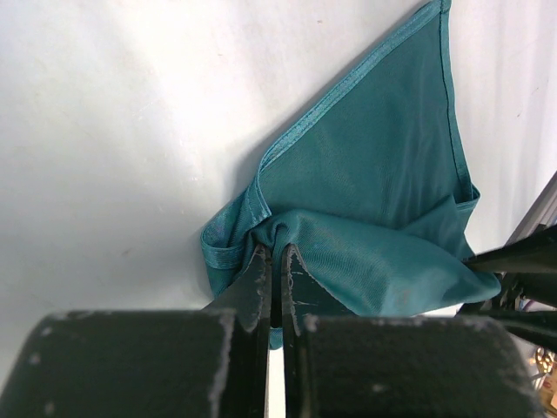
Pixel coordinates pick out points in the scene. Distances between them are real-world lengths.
Q1. how far apart the spot at 412,206 and the spot at 99,184
Round it. Say it as you would aloud.
A1. twenty-one centimetres

Q2. What is the depth value of the spot at 412,206? Round it. Say it as you would aloud.
A2. twenty-five centimetres

Q3. Estimate the real-world distance between the spot at 290,228 and the spot at 446,225. Round it. Say it as you would aloud.
A3. seventeen centimetres

Q4. What depth would a depth sensor at the camera report for the spot at 224,260? Round it. Say it as you would aloud.
A4. fourteen centimetres

Q5. Nearer to camera: the spot at 332,243, or the spot at 446,225?
A5. the spot at 332,243

Q6. Estimate the true distance between the spot at 224,260 and the spot at 36,177. Round it. Say it as you would aloud.
A6. seven centimetres

